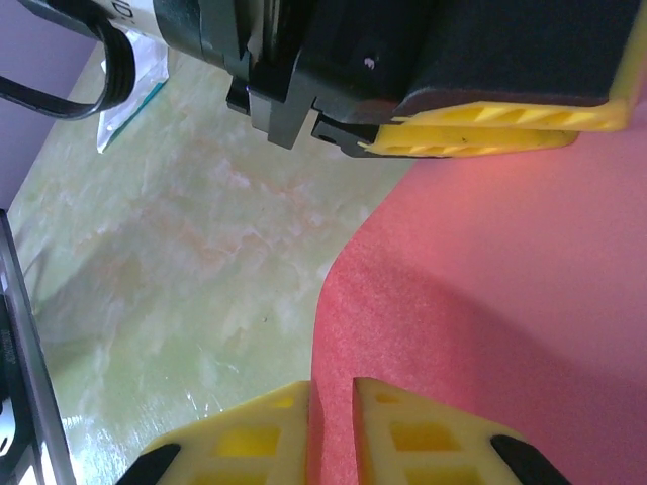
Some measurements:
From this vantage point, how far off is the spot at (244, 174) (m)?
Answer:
The camera is 0.211 meters from the spot at (244, 174).
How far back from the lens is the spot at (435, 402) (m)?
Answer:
It's 0.076 meters away.
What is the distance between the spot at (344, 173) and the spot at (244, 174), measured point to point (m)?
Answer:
Looks like 0.067 meters.
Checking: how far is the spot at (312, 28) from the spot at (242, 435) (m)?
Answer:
Roughly 0.072 meters in a straight line.
